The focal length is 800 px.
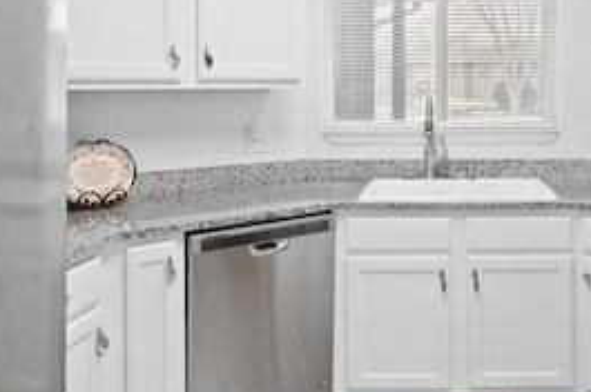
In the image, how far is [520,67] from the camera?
3.81 meters

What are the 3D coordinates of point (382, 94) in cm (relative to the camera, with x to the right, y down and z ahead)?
(44, -50, 393)

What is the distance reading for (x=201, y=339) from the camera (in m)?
2.92

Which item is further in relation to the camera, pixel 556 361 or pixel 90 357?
pixel 556 361

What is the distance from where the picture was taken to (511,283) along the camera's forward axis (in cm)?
311

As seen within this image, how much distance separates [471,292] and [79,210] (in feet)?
4.91

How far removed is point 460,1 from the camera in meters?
3.85

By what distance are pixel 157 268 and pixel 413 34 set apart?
184 cm

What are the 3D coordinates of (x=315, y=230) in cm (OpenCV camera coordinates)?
(9, 13, 316)

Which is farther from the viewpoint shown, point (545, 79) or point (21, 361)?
point (545, 79)

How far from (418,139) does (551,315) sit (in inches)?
45.9

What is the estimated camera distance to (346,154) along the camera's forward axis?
394cm

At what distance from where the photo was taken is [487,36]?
3.83 metres

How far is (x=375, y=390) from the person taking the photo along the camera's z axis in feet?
10.6

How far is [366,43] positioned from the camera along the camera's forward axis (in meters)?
3.94

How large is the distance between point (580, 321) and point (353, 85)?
162 cm

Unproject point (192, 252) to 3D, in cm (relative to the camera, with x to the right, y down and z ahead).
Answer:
(-33, 19, 286)

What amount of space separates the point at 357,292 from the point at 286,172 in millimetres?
888

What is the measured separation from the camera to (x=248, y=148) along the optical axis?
12.5 feet

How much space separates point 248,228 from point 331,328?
57 centimetres

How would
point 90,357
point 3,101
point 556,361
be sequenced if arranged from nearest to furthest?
point 3,101
point 90,357
point 556,361

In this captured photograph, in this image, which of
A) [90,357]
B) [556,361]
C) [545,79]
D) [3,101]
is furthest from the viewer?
[545,79]

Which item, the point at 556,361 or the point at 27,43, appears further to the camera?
the point at 556,361
